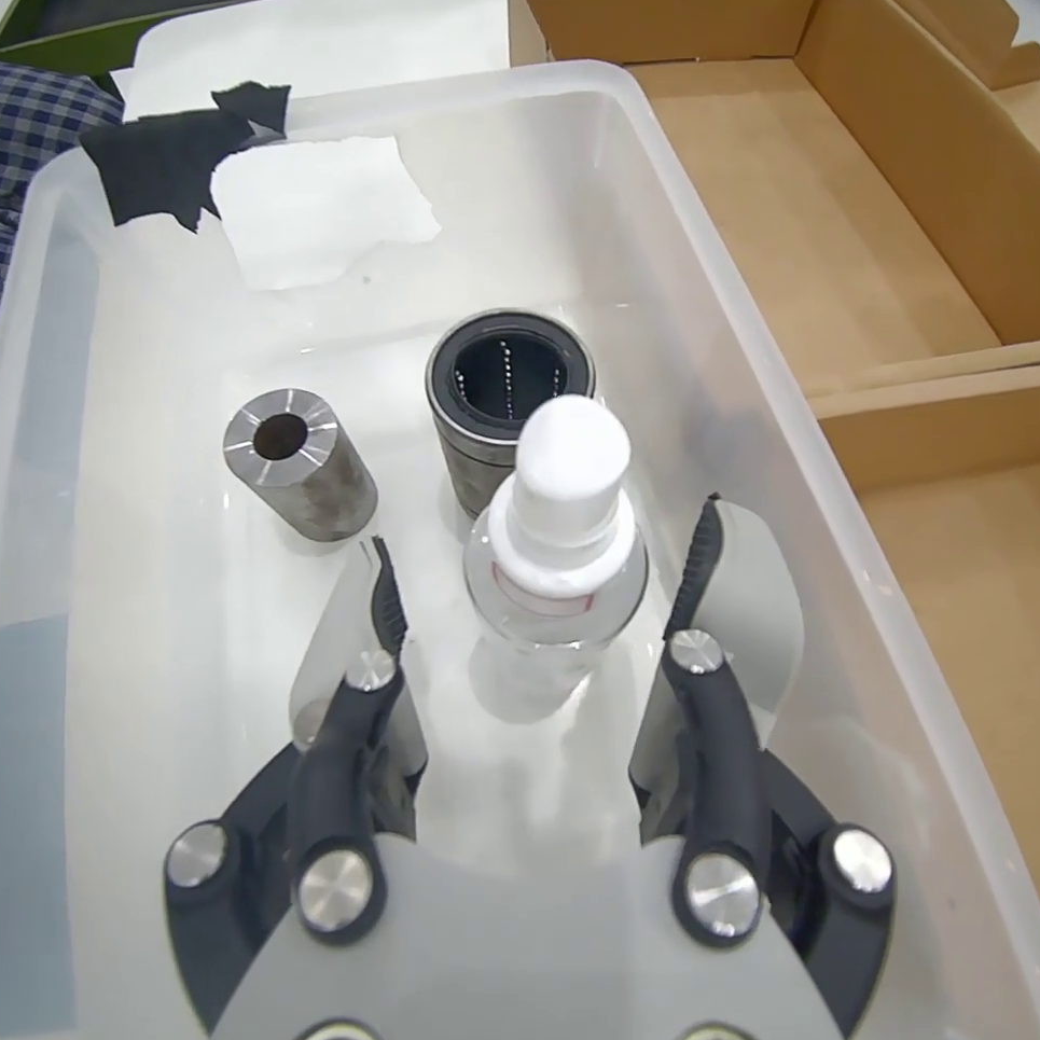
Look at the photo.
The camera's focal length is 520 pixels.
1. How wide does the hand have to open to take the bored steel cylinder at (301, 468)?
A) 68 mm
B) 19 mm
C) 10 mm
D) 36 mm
D) 36 mm
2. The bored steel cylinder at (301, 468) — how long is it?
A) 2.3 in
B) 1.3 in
A) 2.3 in
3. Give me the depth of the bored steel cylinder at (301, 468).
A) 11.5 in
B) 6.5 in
B) 6.5 in
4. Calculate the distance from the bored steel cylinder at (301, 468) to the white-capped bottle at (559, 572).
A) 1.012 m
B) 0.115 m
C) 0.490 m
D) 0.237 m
B) 0.115 m
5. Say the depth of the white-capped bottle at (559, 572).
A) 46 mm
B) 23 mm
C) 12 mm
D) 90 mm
D) 90 mm
